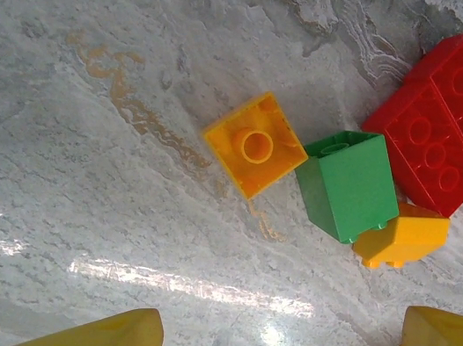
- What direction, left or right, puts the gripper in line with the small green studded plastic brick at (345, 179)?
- Right
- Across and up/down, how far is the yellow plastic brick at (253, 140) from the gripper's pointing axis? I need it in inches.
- Left by 0.5 in and up by 1.3 in
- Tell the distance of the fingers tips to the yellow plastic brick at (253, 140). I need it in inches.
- 3.0 in
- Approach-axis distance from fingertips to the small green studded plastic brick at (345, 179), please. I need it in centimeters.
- 6.3 cm
